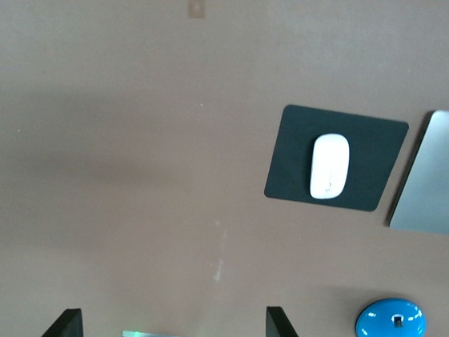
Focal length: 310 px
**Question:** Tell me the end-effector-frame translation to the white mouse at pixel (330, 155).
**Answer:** right: 22.7 centimeters, up: 9.7 centimeters, forward: 34.2 centimeters

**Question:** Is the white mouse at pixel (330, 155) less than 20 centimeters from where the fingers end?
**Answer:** no

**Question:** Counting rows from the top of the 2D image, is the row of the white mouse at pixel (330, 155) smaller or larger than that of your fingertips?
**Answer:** smaller

